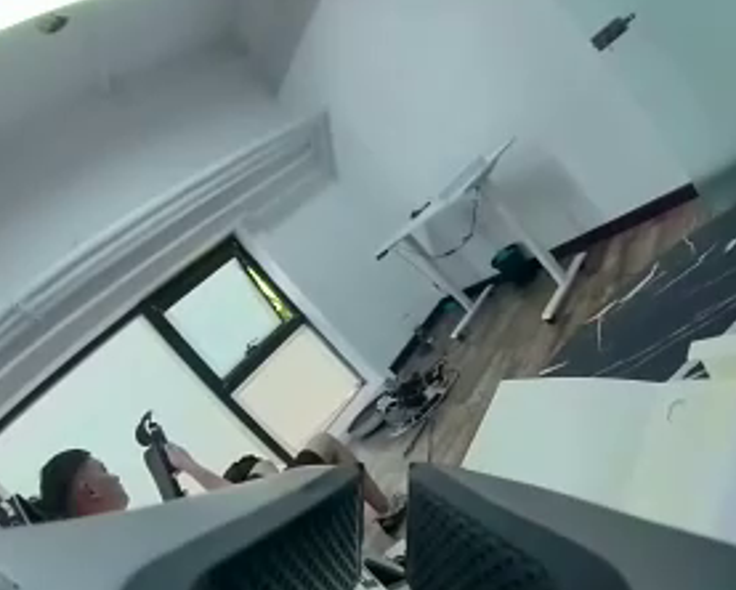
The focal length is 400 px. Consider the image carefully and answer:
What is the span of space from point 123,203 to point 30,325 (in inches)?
39.94

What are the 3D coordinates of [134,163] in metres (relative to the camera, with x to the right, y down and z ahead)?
(-1.700, -0.929, 2.622)

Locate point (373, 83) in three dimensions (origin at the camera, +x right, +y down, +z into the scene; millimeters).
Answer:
(26, -1472, 2597)

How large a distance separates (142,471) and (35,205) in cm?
196.0

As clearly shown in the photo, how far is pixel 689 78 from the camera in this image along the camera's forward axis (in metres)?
1.341

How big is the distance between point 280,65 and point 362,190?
126.8 centimetres

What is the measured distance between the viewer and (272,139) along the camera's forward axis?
2742 millimetres

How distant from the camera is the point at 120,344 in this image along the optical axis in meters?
2.711

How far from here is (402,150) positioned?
2829mm

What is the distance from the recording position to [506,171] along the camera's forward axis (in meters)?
2.409

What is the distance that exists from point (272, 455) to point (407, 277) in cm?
186.5

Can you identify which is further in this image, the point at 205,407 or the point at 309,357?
the point at 309,357

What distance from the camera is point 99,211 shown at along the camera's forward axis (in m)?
2.453

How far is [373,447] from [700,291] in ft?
7.930

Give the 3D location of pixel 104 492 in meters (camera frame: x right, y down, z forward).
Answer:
(-0.735, 0.557, 0.971)

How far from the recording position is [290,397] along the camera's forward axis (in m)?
3.182

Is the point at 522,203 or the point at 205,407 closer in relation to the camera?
the point at 522,203

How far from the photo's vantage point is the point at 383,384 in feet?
10.294

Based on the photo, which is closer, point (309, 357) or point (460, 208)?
point (460, 208)

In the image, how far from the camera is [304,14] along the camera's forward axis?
255.8 cm

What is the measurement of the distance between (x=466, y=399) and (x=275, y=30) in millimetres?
3059
